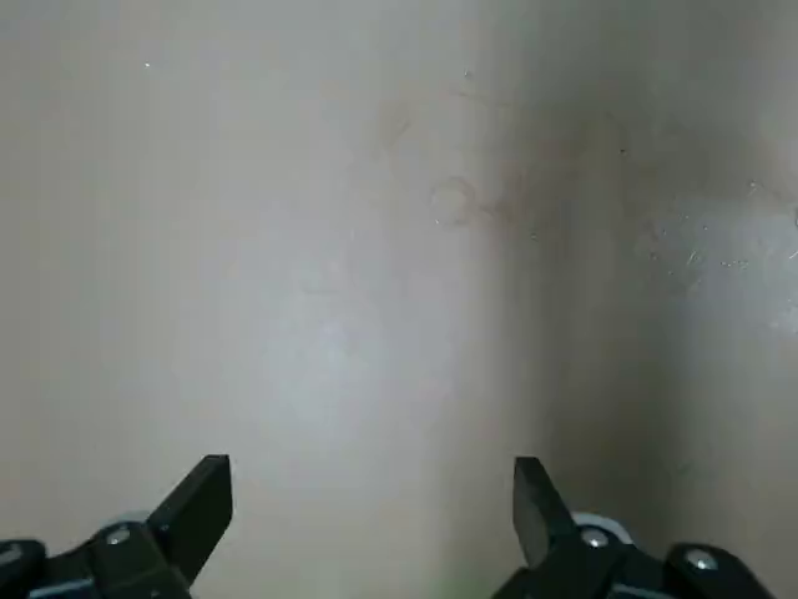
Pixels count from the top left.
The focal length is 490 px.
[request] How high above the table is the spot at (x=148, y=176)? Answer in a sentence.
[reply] It's 0.0 inches up.
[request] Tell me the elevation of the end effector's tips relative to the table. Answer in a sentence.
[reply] The drop is 17.0 inches.
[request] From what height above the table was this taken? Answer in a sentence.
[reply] The camera is at 22.6 inches.
